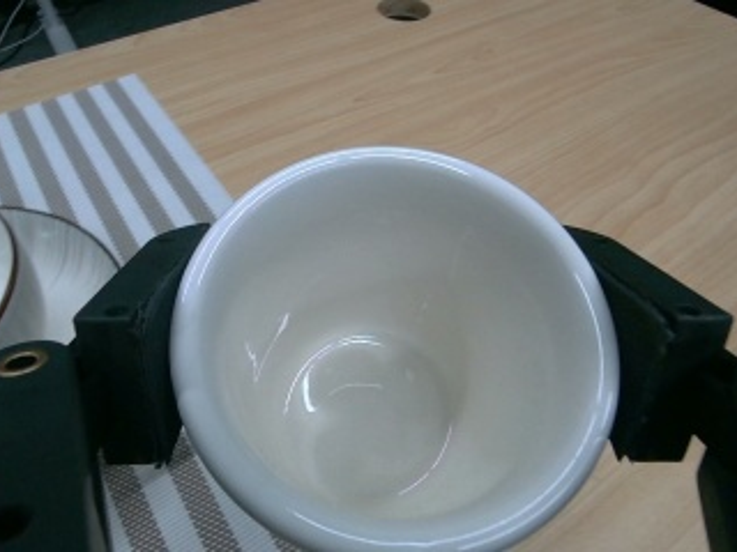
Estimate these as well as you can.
Which is further off, the spot at [438, 357] or the spot at [722, 247]? The spot at [722, 247], by depth.
Estimate the distance from the camera to the spot at [342, 171]. A rough figure will do. It's 9 centimeters away.
Find the real distance, not the image one, between the spot at [438, 357] and the spot at [535, 113]. A rough figure will do. The distance is about 31 centimeters.
Distance of the spot at [722, 247] relative to the spot at [44, 134]? A rough figure will do. About 43 centimeters, straight-line.
Estimate the real-world distance between the spot at [632, 371] and the spot at [342, 171]. A rough figure will do. Close to 6 centimeters.
what depth is the spot at [549, 56] at
A rough figure will do. Roughly 42 centimeters.
Depth of the spot at [535, 113] from the viewer? A rough figure will do. Depth: 37 centimeters.
camera to the spot at [44, 134] distance pls
A rough figure will do. The spot at [44, 134] sits about 33 centimeters away.
